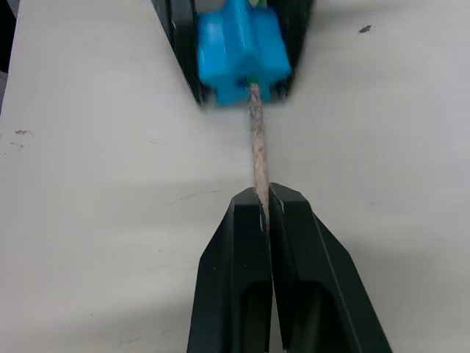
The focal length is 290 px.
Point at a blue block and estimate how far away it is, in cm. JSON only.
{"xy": [240, 45], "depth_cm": 9.6}
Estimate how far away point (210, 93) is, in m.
0.119
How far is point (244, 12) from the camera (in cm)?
9.8
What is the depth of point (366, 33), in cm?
12.9
